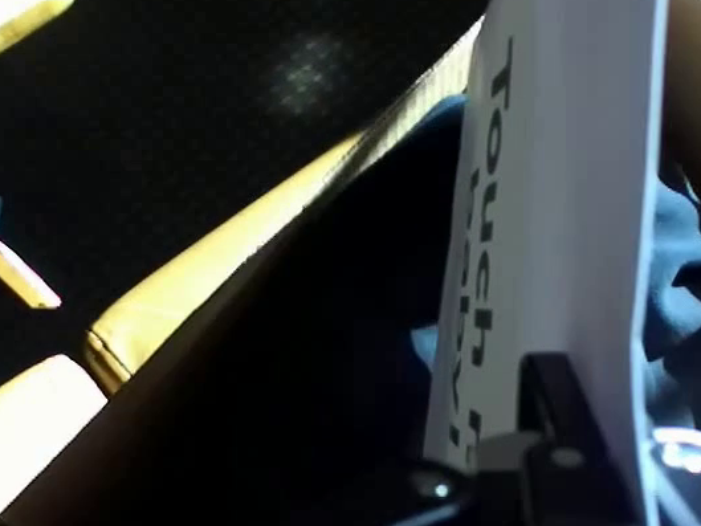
The camera is separated from pixel (553, 376) by 15.4 centimetres.
The distance from the camera to pixel (186, 296) is 73.2 centimetres.
The distance from pixel (186, 296) to pixel (553, 376) is 59.8 centimetres.
Pixel (69, 86) lies at a distance from pixel (596, 521) of about 142.5 centimetres.
The camera sees pixel (69, 86) at a depth of 143.8 centimetres.
Pixel (585, 322) appears at a camera distance of 14.9 centimetres.
